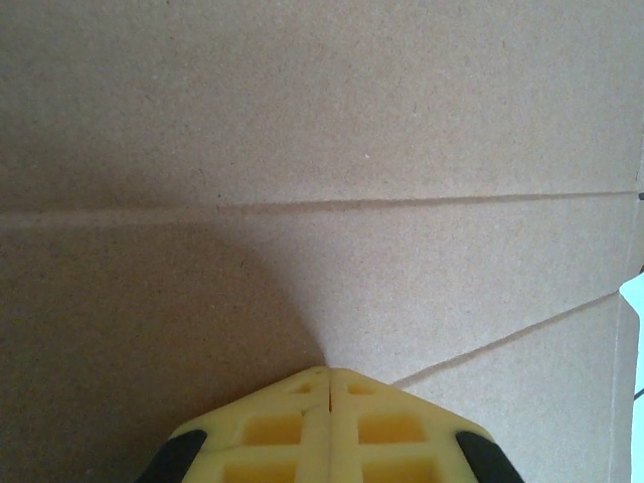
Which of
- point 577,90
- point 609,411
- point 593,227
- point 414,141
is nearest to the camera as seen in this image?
point 414,141

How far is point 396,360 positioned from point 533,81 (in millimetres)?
110

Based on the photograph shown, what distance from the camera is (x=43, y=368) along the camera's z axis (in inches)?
2.43

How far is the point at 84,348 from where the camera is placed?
65mm

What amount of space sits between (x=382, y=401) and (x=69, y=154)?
0.068 metres

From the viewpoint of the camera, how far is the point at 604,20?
0.167 m

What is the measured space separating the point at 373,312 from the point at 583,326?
146mm

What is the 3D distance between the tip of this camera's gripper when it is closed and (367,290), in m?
0.026

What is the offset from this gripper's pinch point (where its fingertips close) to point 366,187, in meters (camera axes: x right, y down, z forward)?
(0.010, -0.048, 0.005)

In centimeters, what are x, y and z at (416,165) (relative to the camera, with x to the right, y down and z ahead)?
(2.6, -2.2, 11.0)

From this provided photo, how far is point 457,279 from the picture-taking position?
12.9 cm

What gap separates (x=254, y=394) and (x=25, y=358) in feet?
0.126

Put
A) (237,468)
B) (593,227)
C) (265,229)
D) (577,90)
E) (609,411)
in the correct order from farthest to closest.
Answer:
(609,411) > (593,227) > (577,90) > (265,229) > (237,468)

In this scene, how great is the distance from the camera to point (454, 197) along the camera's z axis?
122 millimetres

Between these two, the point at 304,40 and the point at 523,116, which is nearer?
the point at 304,40

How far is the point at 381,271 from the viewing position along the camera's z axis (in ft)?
0.347

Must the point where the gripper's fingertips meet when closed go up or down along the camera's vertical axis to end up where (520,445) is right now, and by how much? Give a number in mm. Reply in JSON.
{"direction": "down", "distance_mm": 52}

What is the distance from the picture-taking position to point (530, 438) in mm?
175

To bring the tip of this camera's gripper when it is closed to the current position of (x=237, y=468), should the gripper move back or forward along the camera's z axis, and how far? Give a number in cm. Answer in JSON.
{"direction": "back", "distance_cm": 3.5}

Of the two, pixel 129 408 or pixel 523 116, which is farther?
pixel 523 116

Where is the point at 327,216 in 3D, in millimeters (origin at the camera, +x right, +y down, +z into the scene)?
(2, -6, 92)

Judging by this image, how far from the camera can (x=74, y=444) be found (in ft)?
0.215

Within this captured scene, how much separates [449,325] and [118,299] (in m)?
0.101

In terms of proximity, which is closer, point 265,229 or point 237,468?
point 237,468

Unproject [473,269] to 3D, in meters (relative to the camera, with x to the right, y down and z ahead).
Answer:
(0.052, 0.009, 0.134)

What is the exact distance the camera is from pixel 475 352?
142mm
